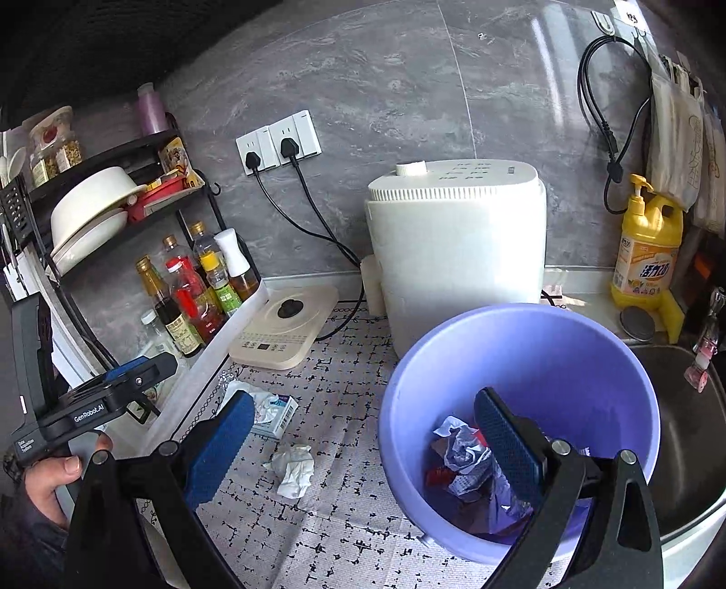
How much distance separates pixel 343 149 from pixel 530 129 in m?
0.316

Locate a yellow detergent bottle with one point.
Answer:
(647, 249)

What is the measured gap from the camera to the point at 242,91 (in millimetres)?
377

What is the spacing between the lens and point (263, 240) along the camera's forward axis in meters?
0.590

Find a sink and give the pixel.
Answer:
(694, 453)

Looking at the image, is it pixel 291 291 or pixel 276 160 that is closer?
pixel 276 160

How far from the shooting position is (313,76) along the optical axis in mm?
342

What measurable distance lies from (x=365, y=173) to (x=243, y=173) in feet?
0.868

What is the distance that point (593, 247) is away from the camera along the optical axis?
1.220 ft

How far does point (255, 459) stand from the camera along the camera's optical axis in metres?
0.321

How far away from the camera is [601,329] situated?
0.158 meters

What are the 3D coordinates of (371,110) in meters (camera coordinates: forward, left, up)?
(0.365, -0.014, 0.324)

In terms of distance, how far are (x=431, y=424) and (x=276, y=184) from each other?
50.1 cm

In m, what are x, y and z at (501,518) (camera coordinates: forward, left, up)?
(0.148, -0.105, -0.159)

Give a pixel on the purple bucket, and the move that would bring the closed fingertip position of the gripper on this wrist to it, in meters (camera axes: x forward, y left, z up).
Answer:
(454, 345), offset (0.085, -0.072, 0.009)

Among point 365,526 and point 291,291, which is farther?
point 291,291

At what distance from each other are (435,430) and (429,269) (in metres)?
0.155

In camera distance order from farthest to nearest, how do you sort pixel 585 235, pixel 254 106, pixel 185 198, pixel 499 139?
pixel 185 198
pixel 254 106
pixel 585 235
pixel 499 139

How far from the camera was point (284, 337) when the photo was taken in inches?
19.05

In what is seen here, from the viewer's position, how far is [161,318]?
49.4 cm
